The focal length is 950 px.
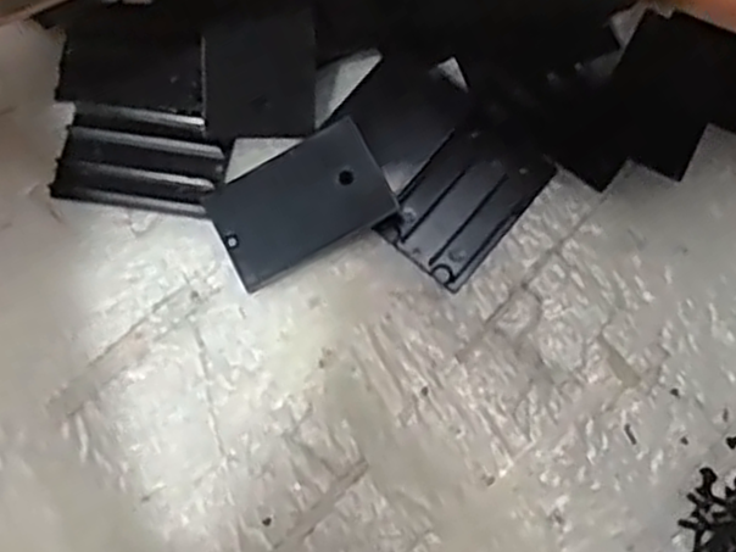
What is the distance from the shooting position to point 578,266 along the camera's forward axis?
308 mm

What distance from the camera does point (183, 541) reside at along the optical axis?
0.293 m

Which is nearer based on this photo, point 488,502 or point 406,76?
point 488,502

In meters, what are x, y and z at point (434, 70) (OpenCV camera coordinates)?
(0.023, -0.070, 0.319)

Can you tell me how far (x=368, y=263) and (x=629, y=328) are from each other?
8.7 centimetres

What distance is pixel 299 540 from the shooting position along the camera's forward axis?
29.2cm

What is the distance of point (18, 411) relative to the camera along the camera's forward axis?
0.308m

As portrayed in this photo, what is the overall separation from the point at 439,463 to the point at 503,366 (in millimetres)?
36

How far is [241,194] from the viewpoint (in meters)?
0.311

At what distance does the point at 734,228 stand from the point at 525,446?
100mm

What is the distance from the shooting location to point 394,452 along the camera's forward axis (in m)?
0.297

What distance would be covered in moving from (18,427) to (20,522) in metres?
0.028

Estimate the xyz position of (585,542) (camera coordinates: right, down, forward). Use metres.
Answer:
(0.065, 0.080, 0.286)

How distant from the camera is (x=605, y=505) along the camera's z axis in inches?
11.36

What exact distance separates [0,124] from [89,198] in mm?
43

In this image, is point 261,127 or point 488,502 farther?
point 261,127

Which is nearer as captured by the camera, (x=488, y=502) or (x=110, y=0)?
(x=488, y=502)

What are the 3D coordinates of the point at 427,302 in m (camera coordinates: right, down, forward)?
(0.019, 0.009, 0.309)

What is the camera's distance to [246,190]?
0.311 meters

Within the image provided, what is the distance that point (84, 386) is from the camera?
309 mm

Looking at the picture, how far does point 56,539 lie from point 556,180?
18.9 centimetres
